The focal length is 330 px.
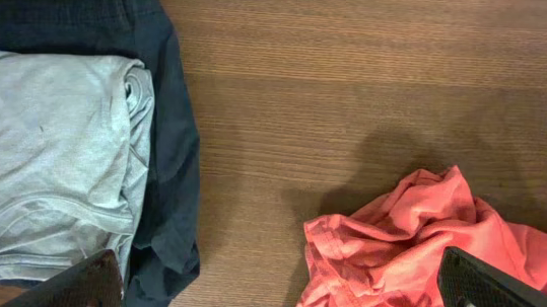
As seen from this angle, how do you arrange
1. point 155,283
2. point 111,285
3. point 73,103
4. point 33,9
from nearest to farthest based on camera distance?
point 111,285 → point 155,283 → point 73,103 → point 33,9

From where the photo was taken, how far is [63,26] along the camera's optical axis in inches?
12.48

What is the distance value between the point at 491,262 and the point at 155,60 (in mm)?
343

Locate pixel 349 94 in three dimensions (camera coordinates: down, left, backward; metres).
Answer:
(-0.059, -0.077, -0.330)

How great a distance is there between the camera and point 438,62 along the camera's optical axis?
0.322m

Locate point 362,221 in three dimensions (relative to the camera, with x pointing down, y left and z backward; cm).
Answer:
(6.4, -8.5, -31.1)

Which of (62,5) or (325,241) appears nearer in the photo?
(325,241)

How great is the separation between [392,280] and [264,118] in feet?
0.624

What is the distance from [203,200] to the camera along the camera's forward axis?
0.343 meters

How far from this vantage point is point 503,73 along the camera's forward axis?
1.038ft

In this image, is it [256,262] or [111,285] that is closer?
[111,285]

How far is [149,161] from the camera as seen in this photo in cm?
31.0

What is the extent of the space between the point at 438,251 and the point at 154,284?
0.234 metres

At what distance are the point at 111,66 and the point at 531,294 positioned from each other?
12.91 inches

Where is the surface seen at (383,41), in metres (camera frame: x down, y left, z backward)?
(-0.113, -0.110, -0.327)

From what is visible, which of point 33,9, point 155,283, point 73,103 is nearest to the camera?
point 155,283

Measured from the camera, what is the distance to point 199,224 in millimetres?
343

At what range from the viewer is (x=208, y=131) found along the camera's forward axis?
1.124ft

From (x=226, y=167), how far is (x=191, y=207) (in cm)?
6.4

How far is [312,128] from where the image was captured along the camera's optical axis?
333 mm

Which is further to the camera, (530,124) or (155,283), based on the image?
(530,124)

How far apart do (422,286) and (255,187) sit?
0.581 feet

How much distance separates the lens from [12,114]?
30.3cm
